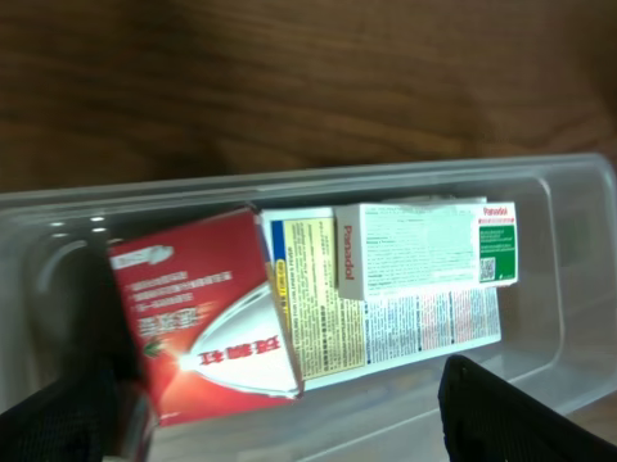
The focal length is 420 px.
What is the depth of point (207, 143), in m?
0.239
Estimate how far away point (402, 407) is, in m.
0.293
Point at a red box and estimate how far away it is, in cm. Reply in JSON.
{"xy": [203, 316], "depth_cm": 18.1}
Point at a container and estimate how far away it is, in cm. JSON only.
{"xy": [17, 308], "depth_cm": 20.2}
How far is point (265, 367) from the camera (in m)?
0.186
